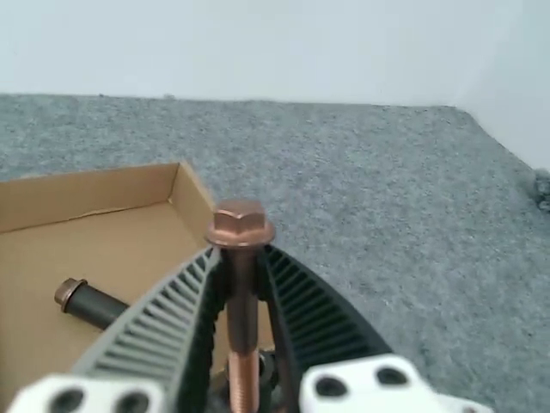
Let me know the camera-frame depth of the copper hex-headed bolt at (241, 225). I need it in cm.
10.6 centimetres
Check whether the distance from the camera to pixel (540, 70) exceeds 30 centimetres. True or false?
True
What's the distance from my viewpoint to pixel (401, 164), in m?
0.489 metres
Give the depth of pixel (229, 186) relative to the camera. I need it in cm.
35.7 centimetres
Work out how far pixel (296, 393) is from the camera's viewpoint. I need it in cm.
7.3 centimetres
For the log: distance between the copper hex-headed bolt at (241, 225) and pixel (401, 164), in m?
0.423 metres
